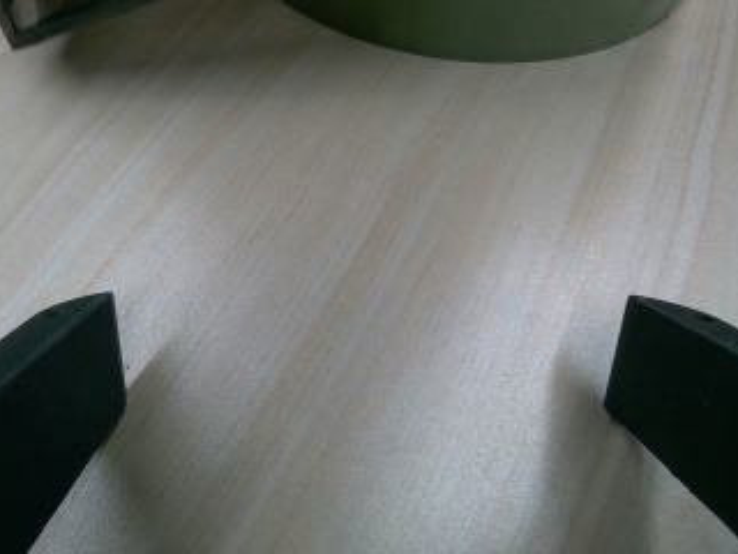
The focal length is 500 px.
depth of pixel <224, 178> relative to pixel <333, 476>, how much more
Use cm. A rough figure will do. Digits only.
3

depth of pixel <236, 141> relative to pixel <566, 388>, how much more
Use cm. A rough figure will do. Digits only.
2

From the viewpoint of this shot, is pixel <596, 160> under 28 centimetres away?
Yes

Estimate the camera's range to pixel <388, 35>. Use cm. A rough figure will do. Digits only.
14

